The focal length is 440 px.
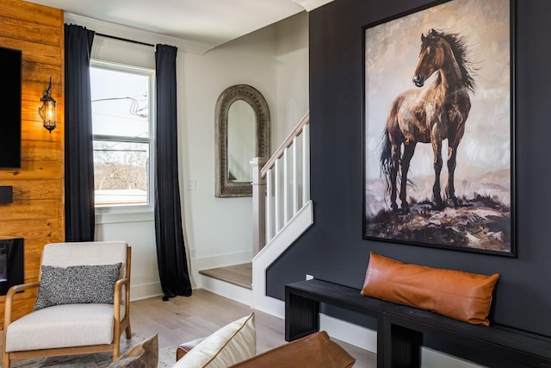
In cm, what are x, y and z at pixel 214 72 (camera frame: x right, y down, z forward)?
(-71, -130, 515)

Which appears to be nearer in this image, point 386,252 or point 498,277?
point 498,277

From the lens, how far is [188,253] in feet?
16.1

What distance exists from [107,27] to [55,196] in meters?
1.72

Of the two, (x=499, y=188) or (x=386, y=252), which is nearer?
(x=499, y=188)

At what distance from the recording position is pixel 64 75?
3.93 m

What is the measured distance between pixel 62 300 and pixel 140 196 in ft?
5.80

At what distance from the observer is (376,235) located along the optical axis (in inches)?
123

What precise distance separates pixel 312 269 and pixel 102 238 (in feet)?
6.98

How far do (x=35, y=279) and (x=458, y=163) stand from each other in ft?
11.3

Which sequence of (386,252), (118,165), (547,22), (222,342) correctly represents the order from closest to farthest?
(222,342) → (547,22) → (386,252) → (118,165)

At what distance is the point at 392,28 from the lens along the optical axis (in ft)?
9.96

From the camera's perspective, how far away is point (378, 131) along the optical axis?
3.12 m

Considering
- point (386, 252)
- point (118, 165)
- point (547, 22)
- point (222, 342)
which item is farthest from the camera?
point (118, 165)

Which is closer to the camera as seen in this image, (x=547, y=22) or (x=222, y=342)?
(x=222, y=342)

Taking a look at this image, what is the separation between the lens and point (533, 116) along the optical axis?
2.36m

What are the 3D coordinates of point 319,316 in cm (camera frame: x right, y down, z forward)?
(35, 106, 351)

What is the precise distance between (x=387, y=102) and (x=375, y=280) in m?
1.22

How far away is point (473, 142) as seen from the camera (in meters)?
2.59

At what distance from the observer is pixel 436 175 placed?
9.09 ft

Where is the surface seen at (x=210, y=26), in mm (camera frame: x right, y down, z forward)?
(-646, -1567, 4375)

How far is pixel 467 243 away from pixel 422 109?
89cm

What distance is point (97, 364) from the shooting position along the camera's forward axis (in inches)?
116
